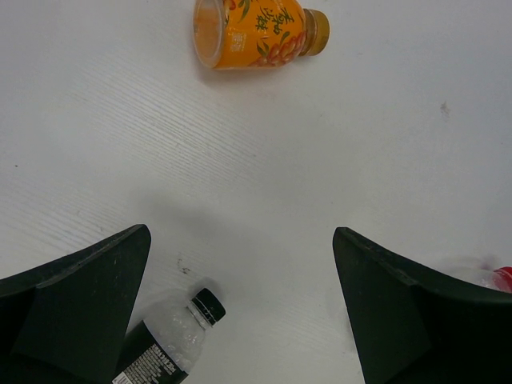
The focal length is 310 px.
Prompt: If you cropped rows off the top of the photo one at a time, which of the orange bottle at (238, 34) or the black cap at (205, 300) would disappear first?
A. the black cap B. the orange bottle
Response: B

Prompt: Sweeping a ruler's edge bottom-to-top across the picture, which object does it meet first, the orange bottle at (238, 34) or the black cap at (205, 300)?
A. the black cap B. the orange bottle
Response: A

